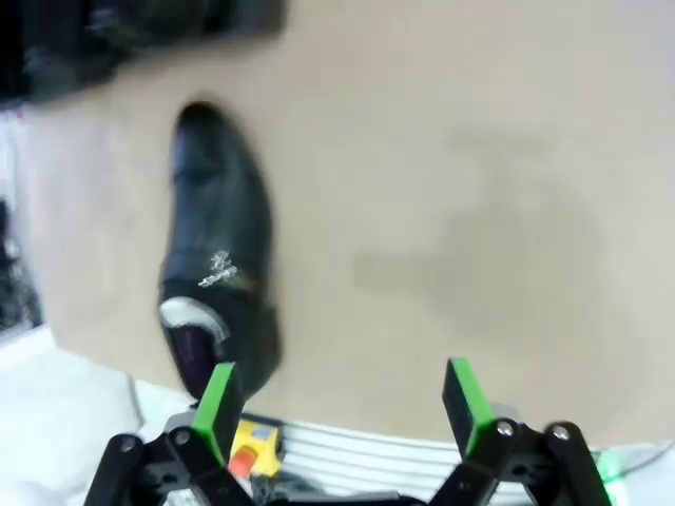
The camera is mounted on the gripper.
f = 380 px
Question: Roughly how far is the spot at pixel (360, 463) from the spot at pixel (492, 289) in the actual scene? Roughly is fine.
Answer: about 40 cm

Question: How much is the distance from the spot at pixel (198, 248) to the spot at pixel (583, 263)? Roughly is fine.
Answer: about 32 cm

Question: Say how far the spot at pixel (310, 114) is from the spot at pixel (608, 53). Roughly is fine.
Answer: about 27 cm

Question: Camera distance of the spot at pixel (360, 463)? Roughly is fine.
Answer: about 55 cm

Question: From the camera, how far is the spot at pixel (310, 114)? Roughly is fine.
Answer: about 31 cm

